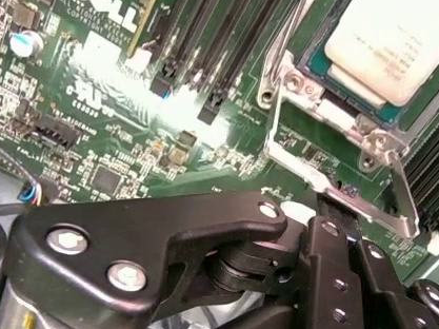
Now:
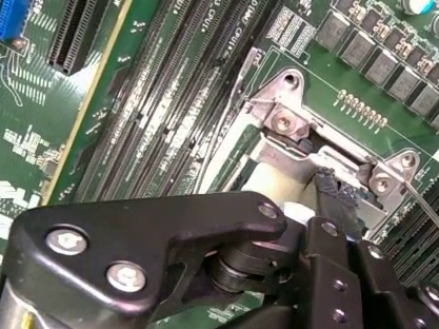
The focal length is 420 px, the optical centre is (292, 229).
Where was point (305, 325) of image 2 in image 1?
on the gripper
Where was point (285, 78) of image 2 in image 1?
out of view
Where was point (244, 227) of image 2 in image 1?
on the gripper
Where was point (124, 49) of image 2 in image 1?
out of view
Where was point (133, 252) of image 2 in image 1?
on the gripper
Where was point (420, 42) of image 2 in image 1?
out of view
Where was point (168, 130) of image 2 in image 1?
out of view
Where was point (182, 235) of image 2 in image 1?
on the gripper
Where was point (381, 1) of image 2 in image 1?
out of view
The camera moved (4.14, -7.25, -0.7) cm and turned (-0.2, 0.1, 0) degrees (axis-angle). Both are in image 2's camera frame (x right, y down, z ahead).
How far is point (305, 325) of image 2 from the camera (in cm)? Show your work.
Match in image 1: it moves with the camera, so can't triangulate
Estimated depth ~ 7.6 cm
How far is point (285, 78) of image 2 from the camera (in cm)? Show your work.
Match in image 1: out of view, so can't triangulate
Estimated depth ~ 14.9 cm
